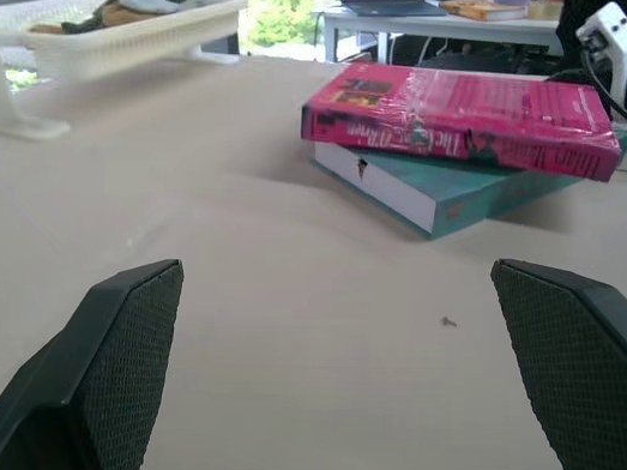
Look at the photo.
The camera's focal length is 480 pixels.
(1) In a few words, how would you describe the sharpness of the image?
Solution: Somewhat soft and slightly blurry
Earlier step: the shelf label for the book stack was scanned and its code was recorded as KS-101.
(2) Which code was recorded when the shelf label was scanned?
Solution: The recorded shelf label code was KS-101.
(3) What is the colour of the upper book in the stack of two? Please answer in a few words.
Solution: Bright pink
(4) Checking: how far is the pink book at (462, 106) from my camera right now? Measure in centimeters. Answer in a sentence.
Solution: The pink book at (462, 106) sits 38 cm from the camera.
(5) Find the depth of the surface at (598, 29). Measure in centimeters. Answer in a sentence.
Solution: The camera depth at the surface at (598, 29) is 46 cm.
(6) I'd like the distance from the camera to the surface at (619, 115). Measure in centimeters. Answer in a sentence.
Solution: In camera coordinates, the surface at (619, 115) has a depth of 46 cm.
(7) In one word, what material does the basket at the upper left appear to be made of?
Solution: Plastic
